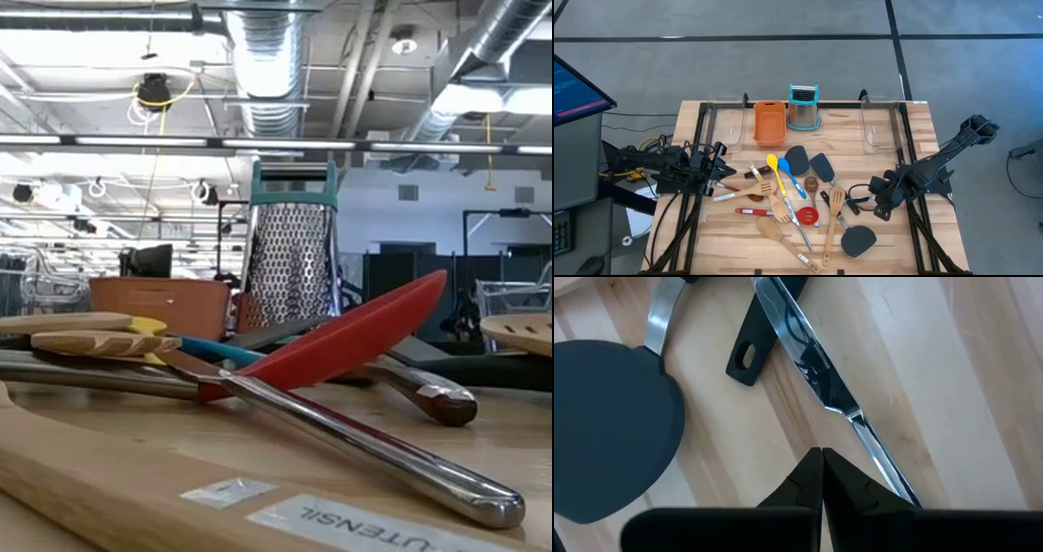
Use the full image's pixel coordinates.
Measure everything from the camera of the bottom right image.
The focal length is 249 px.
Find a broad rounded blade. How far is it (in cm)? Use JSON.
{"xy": [607, 430], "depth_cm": 15.6}
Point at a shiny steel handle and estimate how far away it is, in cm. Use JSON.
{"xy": [881, 456], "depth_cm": 17.2}
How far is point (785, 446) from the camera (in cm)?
18.2
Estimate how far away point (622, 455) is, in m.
0.151
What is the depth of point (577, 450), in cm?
15.3
